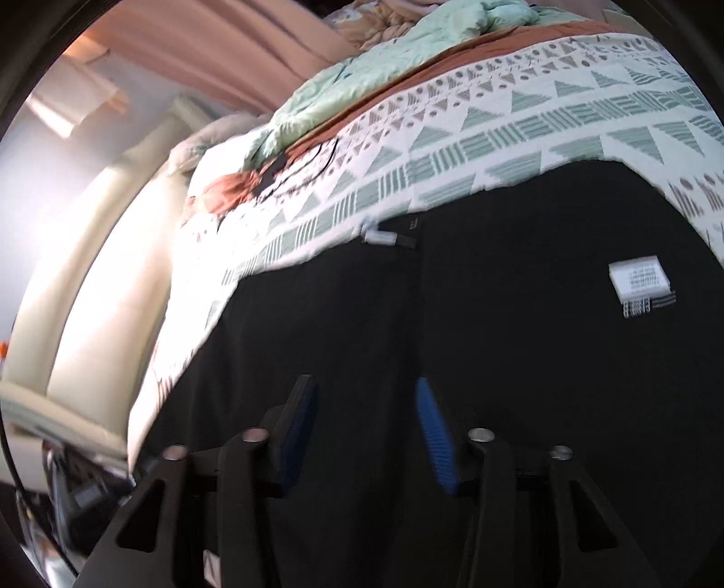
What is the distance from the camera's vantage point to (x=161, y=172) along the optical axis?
0.934 metres

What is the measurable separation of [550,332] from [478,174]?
0.622 feet

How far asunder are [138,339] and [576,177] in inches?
47.43

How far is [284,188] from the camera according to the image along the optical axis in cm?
58.0

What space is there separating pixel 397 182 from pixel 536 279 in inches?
9.38

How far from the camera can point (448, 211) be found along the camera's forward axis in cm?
21.6

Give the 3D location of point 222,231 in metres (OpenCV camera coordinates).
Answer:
(-0.436, -0.247, 0.736)

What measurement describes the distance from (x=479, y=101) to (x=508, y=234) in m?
0.316

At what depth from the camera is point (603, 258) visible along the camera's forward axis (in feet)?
0.404

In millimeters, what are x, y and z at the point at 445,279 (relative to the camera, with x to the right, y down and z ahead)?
(55, -24, 192)

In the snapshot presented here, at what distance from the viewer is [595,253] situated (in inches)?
5.00

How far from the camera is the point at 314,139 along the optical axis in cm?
64.6

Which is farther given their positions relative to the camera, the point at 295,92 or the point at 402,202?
the point at 295,92

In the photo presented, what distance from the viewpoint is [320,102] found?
0.721 metres

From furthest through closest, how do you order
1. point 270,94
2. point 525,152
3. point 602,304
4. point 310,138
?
point 270,94
point 310,138
point 525,152
point 602,304

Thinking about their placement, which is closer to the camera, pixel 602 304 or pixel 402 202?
pixel 602 304

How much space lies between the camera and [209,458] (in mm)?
66
